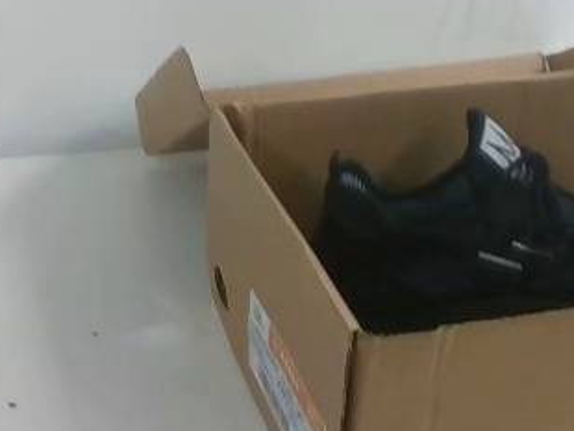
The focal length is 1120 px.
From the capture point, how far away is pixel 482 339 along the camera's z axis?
42.8 centimetres

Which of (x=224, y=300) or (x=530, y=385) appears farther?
(x=224, y=300)

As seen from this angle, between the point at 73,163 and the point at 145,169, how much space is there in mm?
51

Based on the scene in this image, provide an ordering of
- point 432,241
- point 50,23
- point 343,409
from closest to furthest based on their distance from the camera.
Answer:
point 343,409 → point 432,241 → point 50,23

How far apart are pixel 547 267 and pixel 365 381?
0.191 m

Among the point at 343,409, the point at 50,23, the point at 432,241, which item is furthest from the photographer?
the point at 50,23

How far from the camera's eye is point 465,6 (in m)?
0.831

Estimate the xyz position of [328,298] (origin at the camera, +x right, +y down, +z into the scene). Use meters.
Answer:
(0.016, 0.033, 0.437)

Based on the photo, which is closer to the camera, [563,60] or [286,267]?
[286,267]

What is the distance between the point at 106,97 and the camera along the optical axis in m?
0.796

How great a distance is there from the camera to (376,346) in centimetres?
41.6

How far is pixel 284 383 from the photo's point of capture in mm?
512

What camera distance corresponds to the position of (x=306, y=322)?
466 mm

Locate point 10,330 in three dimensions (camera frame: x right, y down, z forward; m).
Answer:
(-0.153, 0.064, 0.616)

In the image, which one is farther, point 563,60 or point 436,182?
point 563,60

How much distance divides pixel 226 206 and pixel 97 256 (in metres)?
0.139

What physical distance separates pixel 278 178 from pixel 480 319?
0.436 ft

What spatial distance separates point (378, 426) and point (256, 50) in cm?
42.1

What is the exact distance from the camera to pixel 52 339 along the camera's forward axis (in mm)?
611

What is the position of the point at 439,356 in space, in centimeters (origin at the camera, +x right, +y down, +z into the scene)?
(5.8, 5.4, 42.7)

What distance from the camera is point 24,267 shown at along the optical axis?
0.670 m

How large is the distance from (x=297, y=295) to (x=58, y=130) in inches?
14.84

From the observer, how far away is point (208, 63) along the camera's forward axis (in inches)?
31.56
